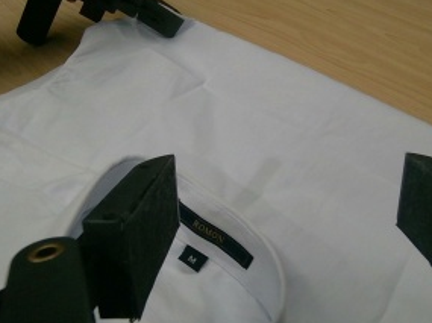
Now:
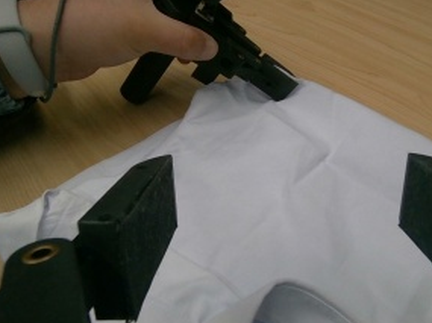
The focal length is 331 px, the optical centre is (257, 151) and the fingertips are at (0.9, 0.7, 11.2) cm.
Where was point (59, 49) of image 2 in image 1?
out of view
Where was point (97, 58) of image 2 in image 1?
out of view
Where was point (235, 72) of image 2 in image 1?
[117, 6]
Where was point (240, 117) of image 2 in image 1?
[130, 52]
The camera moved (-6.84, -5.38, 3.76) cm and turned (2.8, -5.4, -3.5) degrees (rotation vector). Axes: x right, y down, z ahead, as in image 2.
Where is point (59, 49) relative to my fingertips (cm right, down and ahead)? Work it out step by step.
Same point in image 1: out of view, so can't triangulate
Depth by eye ≈ 21.1 cm
Right of the camera = (x - centre x) × depth / focal length = (59 - 257) × 21.1 / 331 = -12.6 cm
Down from the camera = (y - centre y) × depth / focal length = (49 - 151) × 21.1 / 331 = -6.5 cm
Offset = (right, down, depth) - fingertips = (-12.6, -6.5, 21.1) - (0.9, 0.7, 11.2) = (-13.5, -7.2, 9.9) cm
Is that point where the fingertips would close? no
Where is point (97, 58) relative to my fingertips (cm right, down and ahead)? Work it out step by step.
Same point in image 1: out of view, so can't triangulate
Depth by eye ≈ 22.2 cm
Right of the camera = (x - centre x) × depth / focal length = (97 - 257) × 22.2 / 331 = -10.7 cm
Down from the camera = (y - centre y) × depth / focal length = (58 - 151) × 22.2 / 331 = -6.2 cm
Offset = (right, down, depth) - fingertips = (-10.7, -6.2, 22.2) - (0.9, 0.7, 11.2) = (-11.6, -6.9, 11.0) cm
Is that point where the fingertips would close? no
